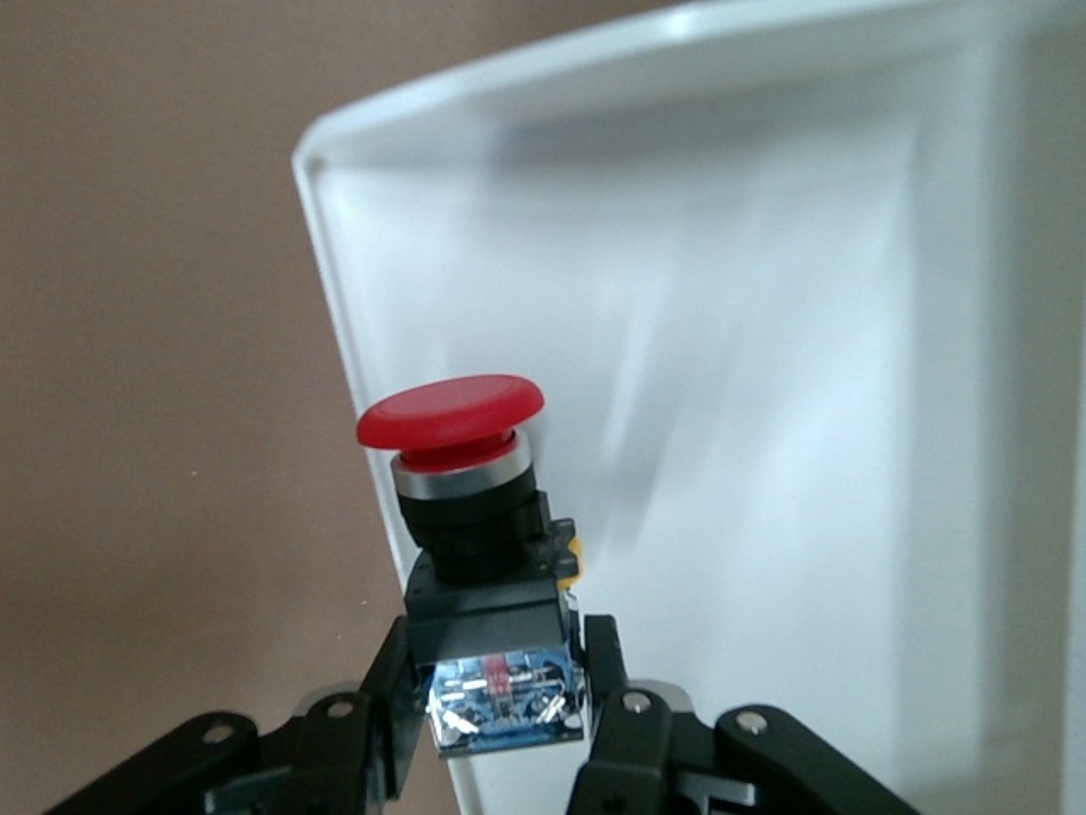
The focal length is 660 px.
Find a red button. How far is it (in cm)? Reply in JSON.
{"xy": [447, 425], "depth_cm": 12.7}
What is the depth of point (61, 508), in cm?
31.5
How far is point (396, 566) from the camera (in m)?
0.336
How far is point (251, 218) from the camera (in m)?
0.292
